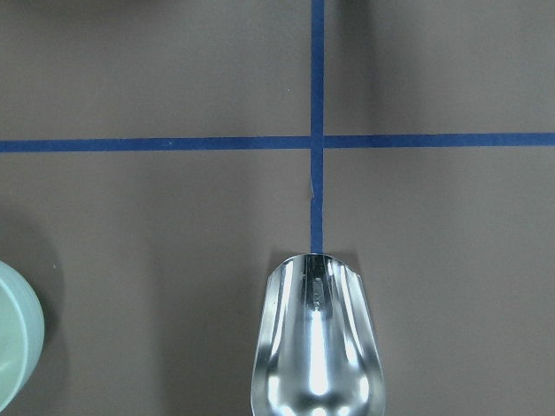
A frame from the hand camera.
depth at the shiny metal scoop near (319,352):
0.312 m
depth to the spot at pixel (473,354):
0.329 m
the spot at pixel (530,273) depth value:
0.323 m
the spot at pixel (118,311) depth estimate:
0.346 m
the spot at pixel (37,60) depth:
0.339 m
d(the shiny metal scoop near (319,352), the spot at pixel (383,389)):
0.058 m
